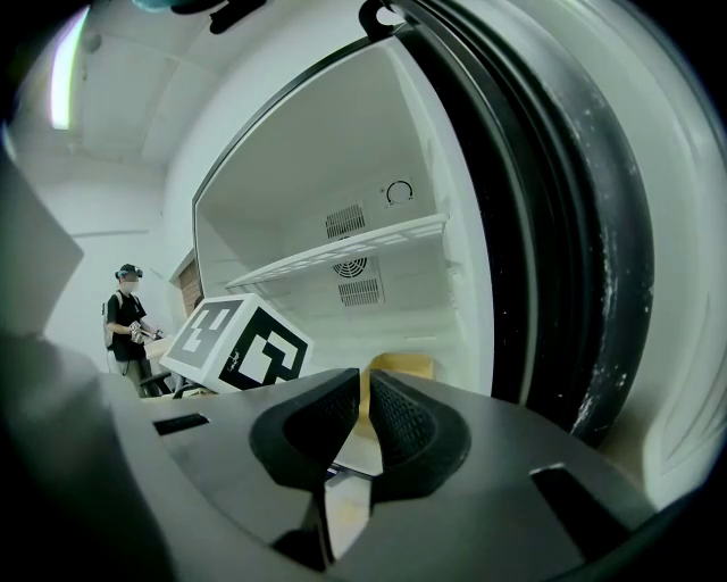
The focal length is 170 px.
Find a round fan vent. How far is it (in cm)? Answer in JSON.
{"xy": [352, 269], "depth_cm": 35.0}
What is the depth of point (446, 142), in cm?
7.0
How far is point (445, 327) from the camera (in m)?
0.29
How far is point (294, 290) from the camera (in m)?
0.42
